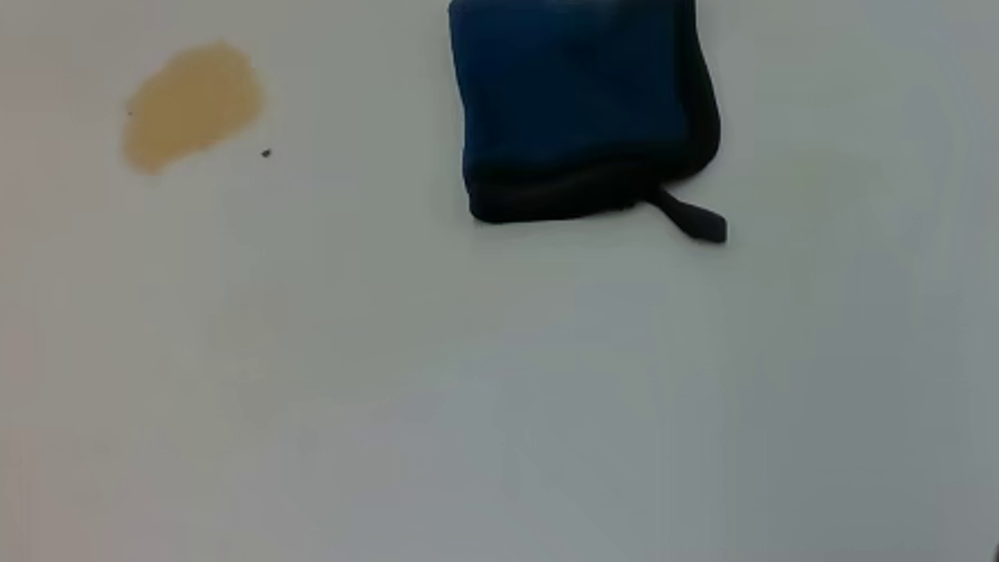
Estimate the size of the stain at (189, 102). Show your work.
Real size ≈ 6.1 cm
Edges: (124, 135), (252, 71)
Size in the image = sqrt((252 - 124)^2 + (135 - 71)^2) = 143 px
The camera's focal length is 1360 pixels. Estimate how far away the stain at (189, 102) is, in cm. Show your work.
Distance = focal length * real size / size in the image = 1360 * 6.1 / 143 = 58.0 cm
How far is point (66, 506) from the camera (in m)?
0.501
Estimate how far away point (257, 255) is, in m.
0.558
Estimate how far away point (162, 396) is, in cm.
52.4
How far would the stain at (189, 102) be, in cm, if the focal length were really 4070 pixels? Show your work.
Distance = focal length * real size / size in the image = 4070 * 6.1 / 143 = 173.6 cm
